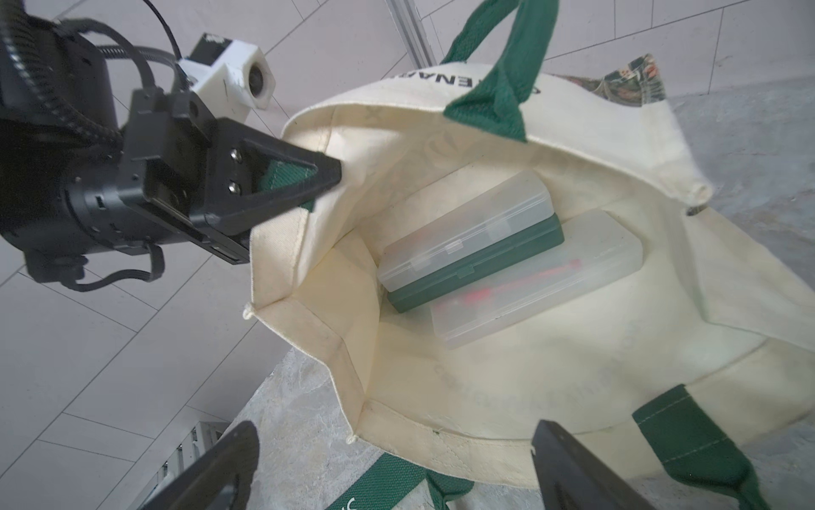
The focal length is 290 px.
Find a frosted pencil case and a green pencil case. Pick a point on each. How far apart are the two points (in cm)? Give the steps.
Frosted pencil case: pixel (538, 282), depth ≈ 28.1 cm
Green pencil case: pixel (467, 238), depth ≈ 29.4 cm
Offset in the image plane ≈ 7.8 cm
Depth offset = 29.4 - 28.1 = 1.3 cm
Straight-line distance = √(offset in the image plane² + depth offset²) = √(7.8² + 1.3²) = 7.9 cm
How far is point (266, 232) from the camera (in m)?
0.178
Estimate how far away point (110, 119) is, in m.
0.177
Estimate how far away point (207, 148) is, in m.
0.170
